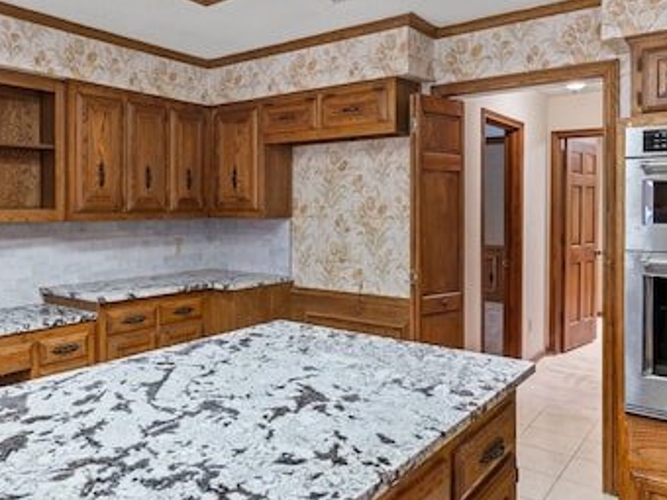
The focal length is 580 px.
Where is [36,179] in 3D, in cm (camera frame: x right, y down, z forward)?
(-183, -43, 337)

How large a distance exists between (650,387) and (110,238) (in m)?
3.16

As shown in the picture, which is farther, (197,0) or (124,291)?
(124,291)

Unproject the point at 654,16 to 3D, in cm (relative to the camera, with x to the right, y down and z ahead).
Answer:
(132, -98, 253)

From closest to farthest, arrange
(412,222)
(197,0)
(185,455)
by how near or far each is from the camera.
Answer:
1. (185,455)
2. (197,0)
3. (412,222)

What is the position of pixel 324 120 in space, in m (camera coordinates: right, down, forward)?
(-0.07, -0.82, 3.62)

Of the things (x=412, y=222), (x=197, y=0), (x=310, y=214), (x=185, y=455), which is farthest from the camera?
(x=310, y=214)

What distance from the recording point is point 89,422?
130 centimetres

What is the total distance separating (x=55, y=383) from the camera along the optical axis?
1563 millimetres

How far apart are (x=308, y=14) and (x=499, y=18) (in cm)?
106

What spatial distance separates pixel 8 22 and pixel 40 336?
166cm

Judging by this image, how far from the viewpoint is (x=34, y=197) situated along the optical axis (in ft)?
11.0

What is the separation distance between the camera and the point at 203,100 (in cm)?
413

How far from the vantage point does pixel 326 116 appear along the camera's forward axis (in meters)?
3.61

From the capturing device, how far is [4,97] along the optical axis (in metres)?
3.18

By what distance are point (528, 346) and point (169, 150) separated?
3645 mm

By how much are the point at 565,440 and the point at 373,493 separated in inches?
127

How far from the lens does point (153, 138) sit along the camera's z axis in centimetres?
374

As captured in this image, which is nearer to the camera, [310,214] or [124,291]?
[124,291]

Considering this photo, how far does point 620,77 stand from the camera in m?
3.02

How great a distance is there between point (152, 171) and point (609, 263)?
2.70 meters

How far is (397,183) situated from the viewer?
365 cm

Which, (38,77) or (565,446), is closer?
(38,77)
